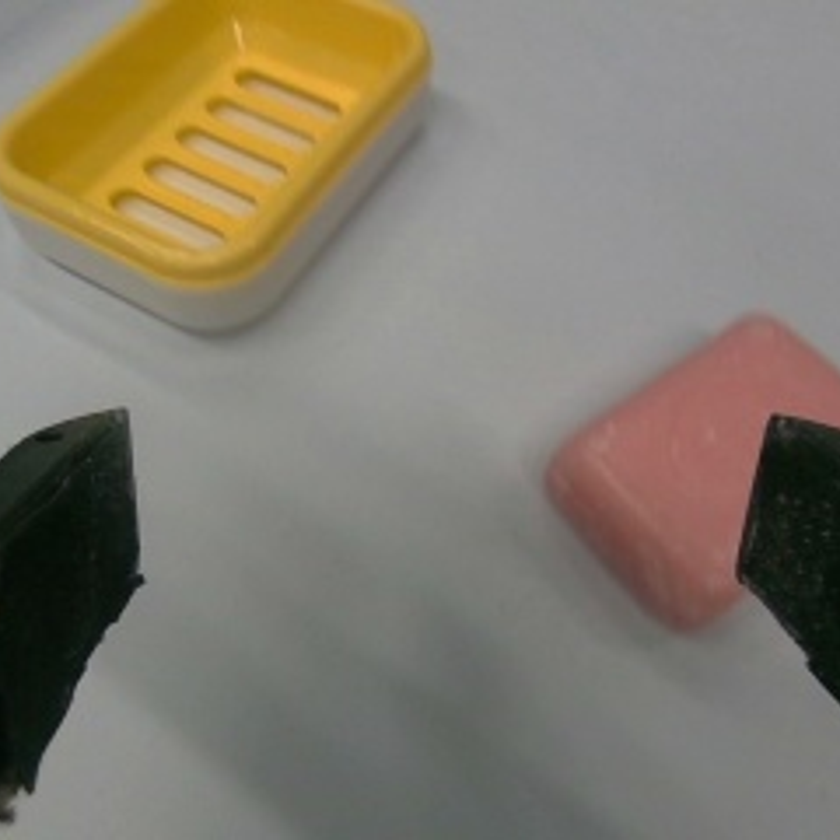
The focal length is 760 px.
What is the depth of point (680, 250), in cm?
24.9
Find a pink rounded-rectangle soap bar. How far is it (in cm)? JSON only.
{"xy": [649, 477], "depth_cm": 17.7}
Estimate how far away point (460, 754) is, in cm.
17.5
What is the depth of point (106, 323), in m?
0.23
